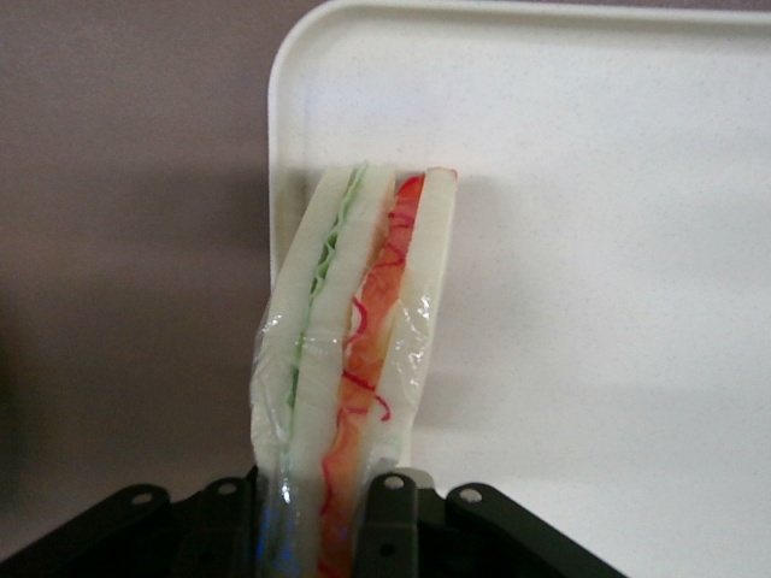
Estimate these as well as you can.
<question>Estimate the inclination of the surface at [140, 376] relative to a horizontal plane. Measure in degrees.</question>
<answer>0 degrees</answer>
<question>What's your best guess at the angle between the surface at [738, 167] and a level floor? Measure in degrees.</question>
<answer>1 degree</answer>
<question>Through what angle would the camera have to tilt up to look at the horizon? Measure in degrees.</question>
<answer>70 degrees</answer>
